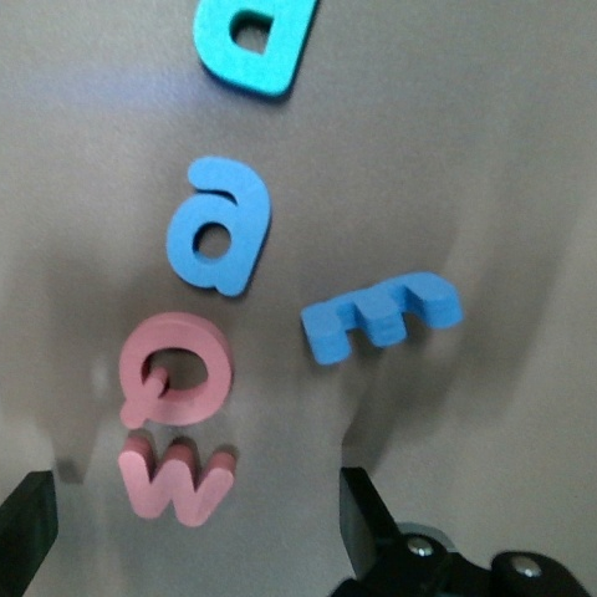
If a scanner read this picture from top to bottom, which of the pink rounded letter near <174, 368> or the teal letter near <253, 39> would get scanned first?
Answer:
the teal letter
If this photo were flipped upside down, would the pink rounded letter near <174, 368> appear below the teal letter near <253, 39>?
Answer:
no
